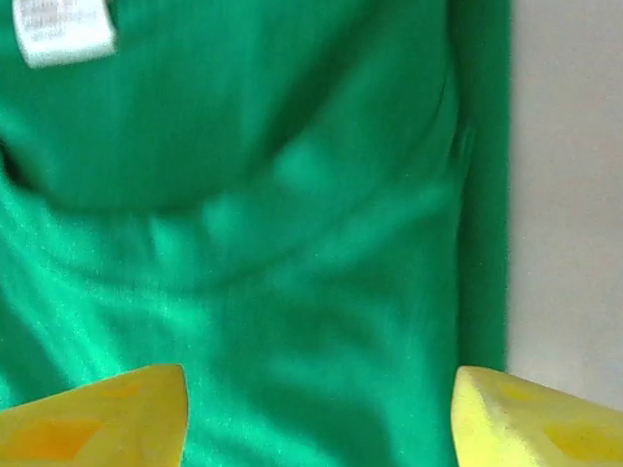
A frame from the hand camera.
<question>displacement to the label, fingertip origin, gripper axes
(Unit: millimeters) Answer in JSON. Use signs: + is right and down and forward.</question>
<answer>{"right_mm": -67, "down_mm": -61, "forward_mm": 71}</answer>
